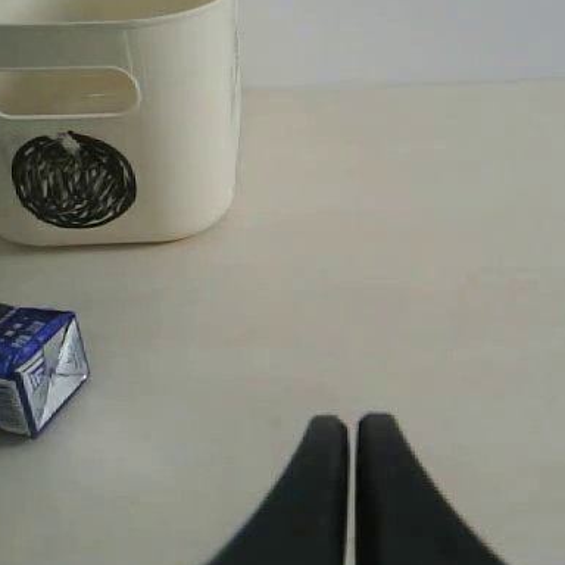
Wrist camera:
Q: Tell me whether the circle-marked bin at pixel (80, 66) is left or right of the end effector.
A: Left.
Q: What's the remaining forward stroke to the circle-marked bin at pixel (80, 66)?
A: About 29.3 cm.
